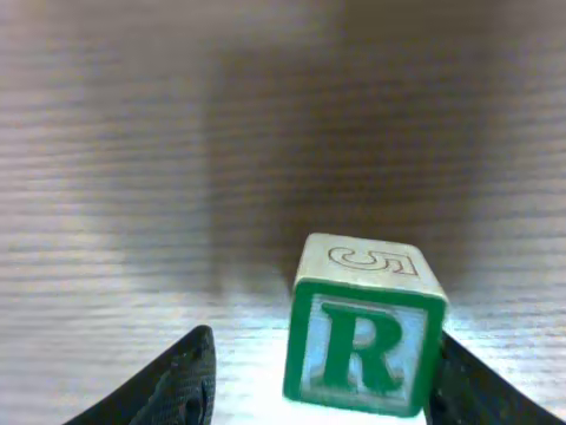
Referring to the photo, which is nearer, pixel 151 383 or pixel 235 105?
pixel 151 383

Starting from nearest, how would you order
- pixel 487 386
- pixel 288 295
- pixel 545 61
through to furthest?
pixel 487 386, pixel 545 61, pixel 288 295

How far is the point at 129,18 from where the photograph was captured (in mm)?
96

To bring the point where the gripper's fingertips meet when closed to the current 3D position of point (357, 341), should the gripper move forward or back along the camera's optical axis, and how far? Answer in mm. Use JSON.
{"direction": "back", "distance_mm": 22}

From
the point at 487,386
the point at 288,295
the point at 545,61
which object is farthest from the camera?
the point at 288,295

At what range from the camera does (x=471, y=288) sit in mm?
99

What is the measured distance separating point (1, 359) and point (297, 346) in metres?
0.107

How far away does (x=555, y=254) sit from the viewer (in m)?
0.093

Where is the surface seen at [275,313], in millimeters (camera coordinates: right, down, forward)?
(-2, 29, 109)

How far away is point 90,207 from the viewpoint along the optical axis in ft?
0.360

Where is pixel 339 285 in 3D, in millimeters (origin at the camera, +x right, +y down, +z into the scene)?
(11, 14, 72)

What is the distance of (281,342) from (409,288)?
52 millimetres

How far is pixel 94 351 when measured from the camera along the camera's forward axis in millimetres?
121

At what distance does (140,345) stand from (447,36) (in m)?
0.119

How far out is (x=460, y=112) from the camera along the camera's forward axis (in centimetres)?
8.9

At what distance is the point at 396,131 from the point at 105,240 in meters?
0.085

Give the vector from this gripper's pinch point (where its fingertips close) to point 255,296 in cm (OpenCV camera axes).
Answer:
(-1.4, -1.0, 1.4)

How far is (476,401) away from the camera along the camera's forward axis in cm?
6.3

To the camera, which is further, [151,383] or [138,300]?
[138,300]

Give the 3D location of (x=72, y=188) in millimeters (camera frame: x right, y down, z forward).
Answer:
(-57, -7, 109)

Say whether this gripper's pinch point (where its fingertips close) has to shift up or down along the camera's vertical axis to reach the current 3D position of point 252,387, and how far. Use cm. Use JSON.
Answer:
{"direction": "down", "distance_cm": 1.9}

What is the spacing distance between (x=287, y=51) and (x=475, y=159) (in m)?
0.053

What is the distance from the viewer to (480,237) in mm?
95

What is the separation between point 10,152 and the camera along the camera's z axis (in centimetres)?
11.0

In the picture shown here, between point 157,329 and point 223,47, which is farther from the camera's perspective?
point 157,329

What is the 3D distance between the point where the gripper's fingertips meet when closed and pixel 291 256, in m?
0.024

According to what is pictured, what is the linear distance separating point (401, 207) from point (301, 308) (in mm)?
41
